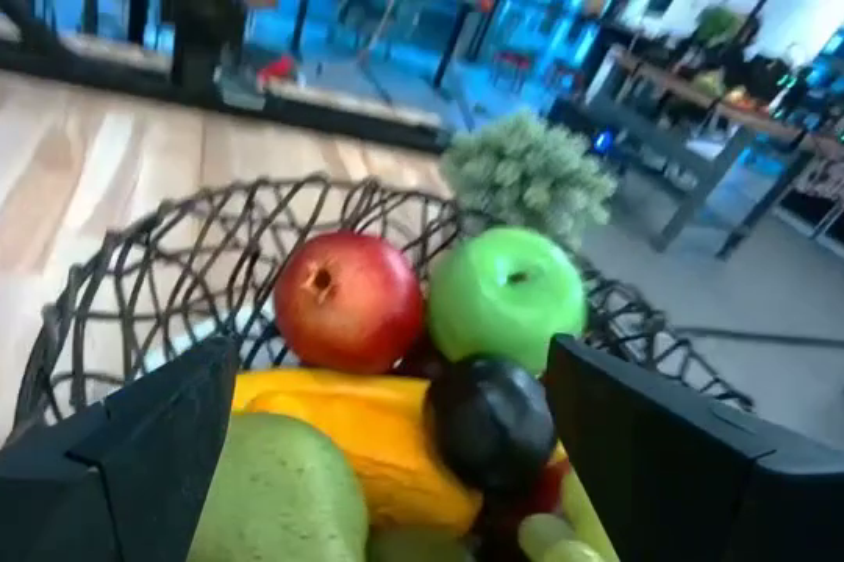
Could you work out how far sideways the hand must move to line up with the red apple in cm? Left: 1.5 cm
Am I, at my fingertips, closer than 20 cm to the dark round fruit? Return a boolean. True
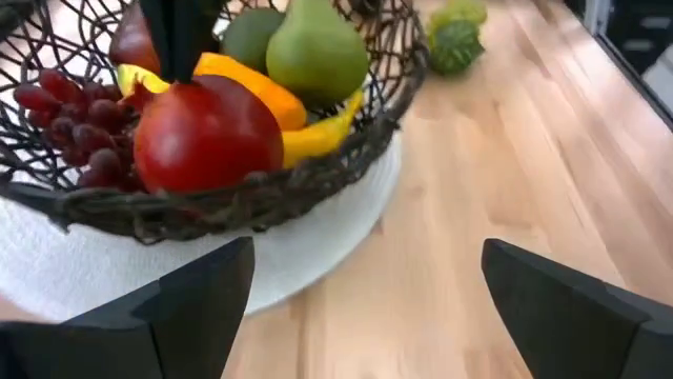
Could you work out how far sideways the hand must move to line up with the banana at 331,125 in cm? Left: 1.7 cm
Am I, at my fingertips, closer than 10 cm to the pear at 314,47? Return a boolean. False
